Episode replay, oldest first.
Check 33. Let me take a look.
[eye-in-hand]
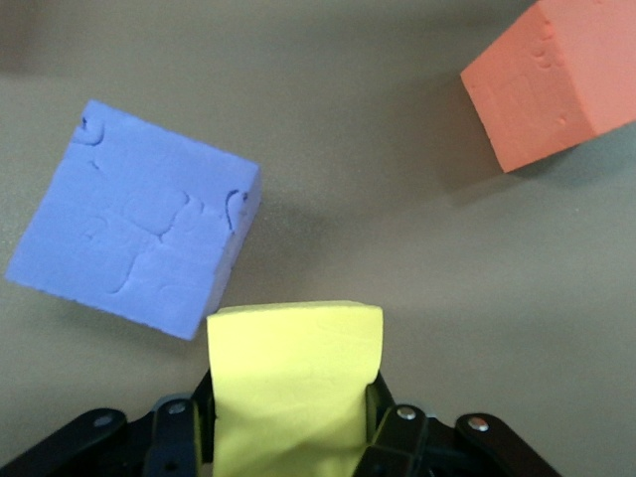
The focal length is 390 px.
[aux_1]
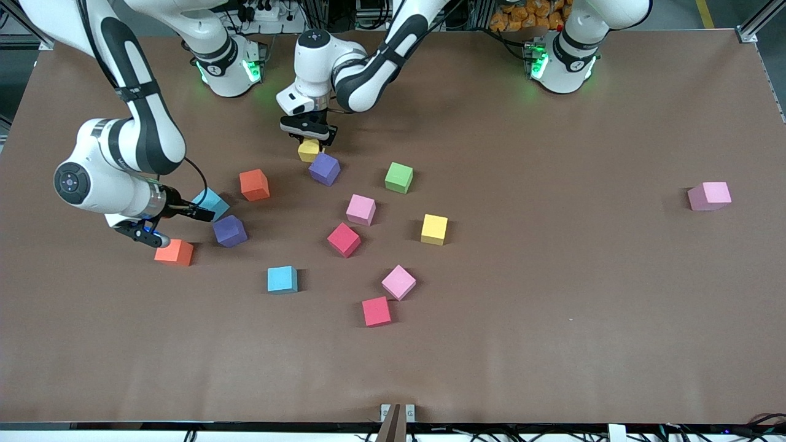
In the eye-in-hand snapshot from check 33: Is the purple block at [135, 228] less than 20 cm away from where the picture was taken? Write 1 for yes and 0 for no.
1
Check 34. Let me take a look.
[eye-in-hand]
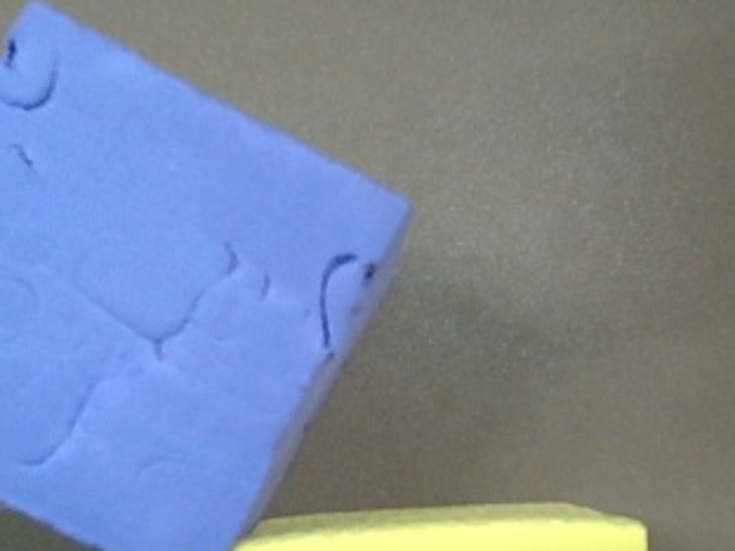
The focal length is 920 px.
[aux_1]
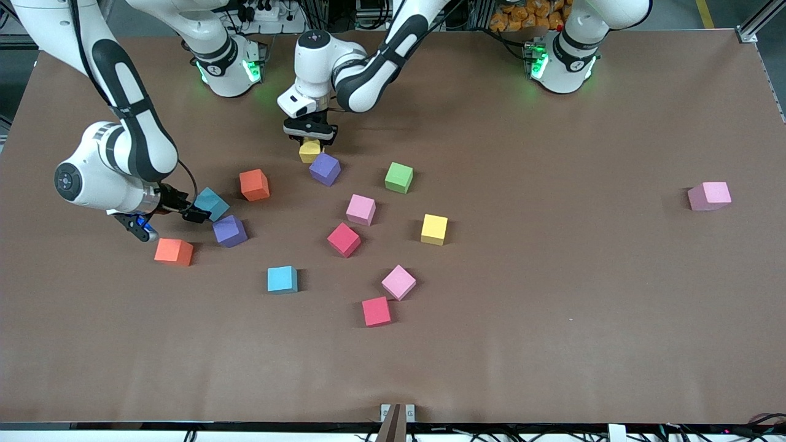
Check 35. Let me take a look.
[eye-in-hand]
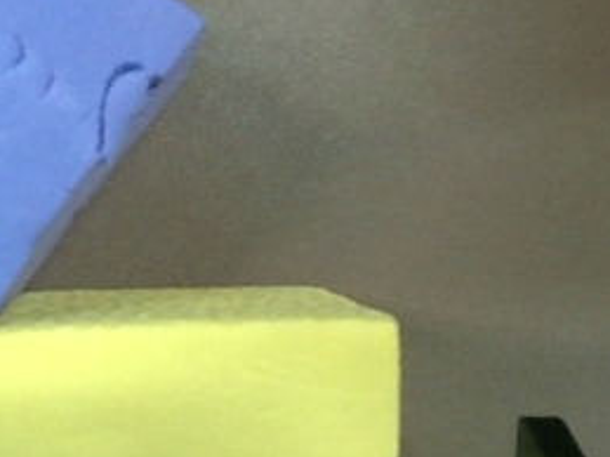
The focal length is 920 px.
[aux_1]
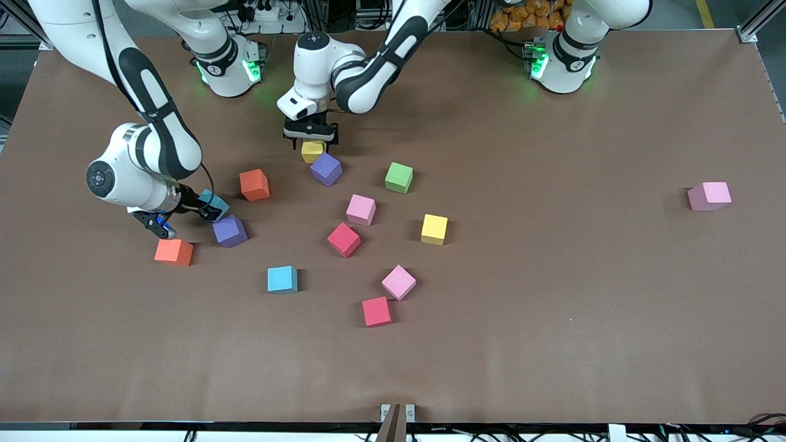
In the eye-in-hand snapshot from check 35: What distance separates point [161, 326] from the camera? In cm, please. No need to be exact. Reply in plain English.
Point [161, 326] appears at a camera distance of 13 cm.
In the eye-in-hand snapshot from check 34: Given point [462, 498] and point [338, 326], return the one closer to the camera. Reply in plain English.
Depth-wise, of point [462, 498] and point [338, 326], the nearer is point [338, 326].
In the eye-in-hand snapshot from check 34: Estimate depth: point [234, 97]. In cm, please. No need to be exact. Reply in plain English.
The image puts point [234, 97] at a depth of 20 cm.
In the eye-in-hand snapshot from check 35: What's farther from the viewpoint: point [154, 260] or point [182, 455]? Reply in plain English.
Comparing point [154, 260] with point [182, 455], the object at greater depth is point [154, 260].
